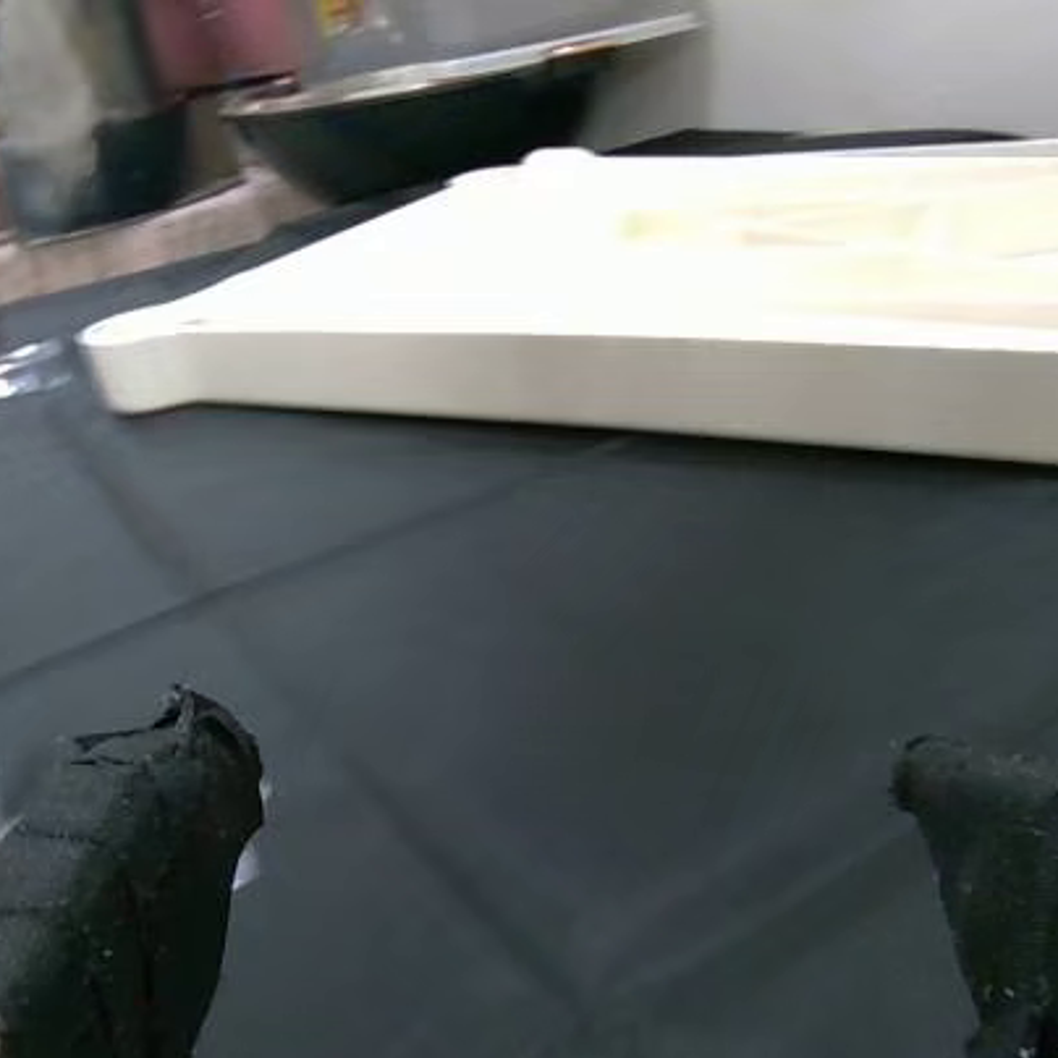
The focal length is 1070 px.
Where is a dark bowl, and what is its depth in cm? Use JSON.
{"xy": [357, 158], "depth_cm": 84.7}
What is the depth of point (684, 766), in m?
0.221
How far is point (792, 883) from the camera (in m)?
0.187
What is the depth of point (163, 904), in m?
0.079
